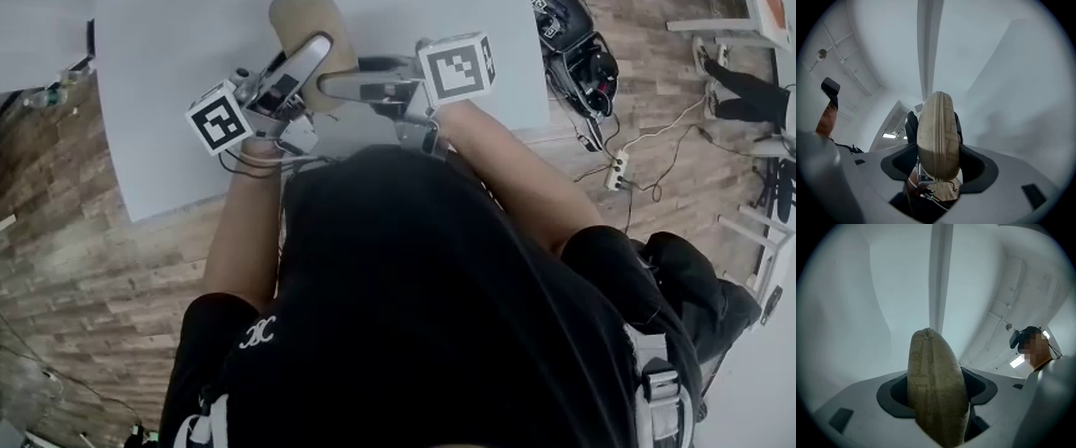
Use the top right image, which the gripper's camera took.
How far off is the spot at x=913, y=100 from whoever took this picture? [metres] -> 1.547 m
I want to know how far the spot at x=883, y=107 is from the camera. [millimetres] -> 1475 mm
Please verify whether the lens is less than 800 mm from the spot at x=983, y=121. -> yes
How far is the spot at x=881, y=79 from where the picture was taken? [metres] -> 1.324 m
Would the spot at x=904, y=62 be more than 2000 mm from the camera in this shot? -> no
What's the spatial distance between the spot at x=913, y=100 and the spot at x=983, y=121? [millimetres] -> 1519 mm
